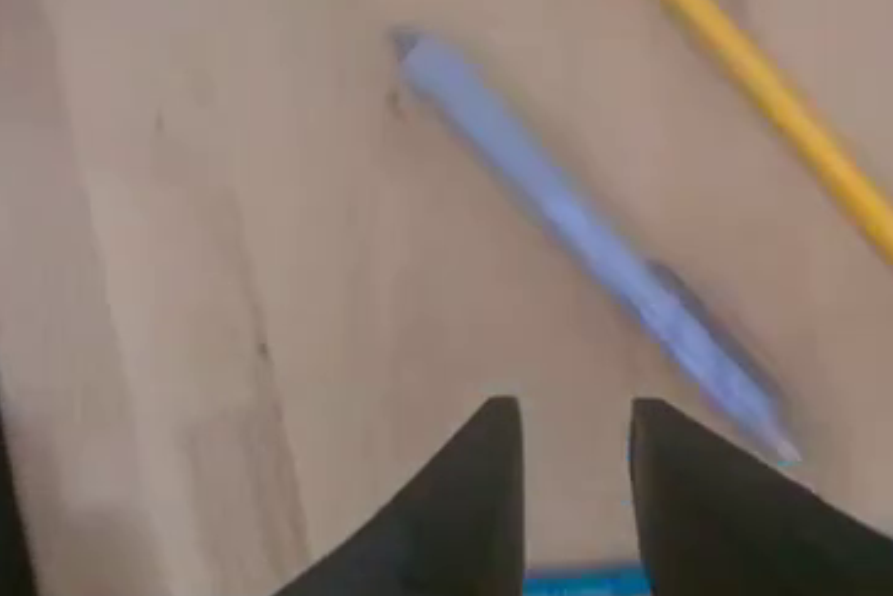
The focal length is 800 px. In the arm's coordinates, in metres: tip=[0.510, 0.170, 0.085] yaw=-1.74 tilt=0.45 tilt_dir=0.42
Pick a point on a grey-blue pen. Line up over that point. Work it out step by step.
Grey-blue pen: pixel (646, 288)
Where the gripper would land: (640, 397)
Gap right in the picture ≈ 0.002 m
Gap up in the picture ≈ 0.027 m
Picture right, in the arm's axes = (cos(yaw), sin(yaw)) = (cos(-1.74), sin(-1.74)) = (-0.168, -0.986)
Picture up, in the arm's axes = (-sin(yaw), cos(yaw)) = (0.986, -0.168)
Move = gap right · picture right + gap up · picture up = 0.002 · (-0.168, -0.986) + 0.027 · (0.986, -0.168) = (0.026, -0.007) m
Goal = tip + move = (0.510, 0.170) + (0.026, -0.007) = (0.536, 0.163) m
Distance to move = √(0.026² + (-0.007)²) = 0.027 m
Lined up before moving (within 0.02 m)? 0.027 ≥ 0.02, so no
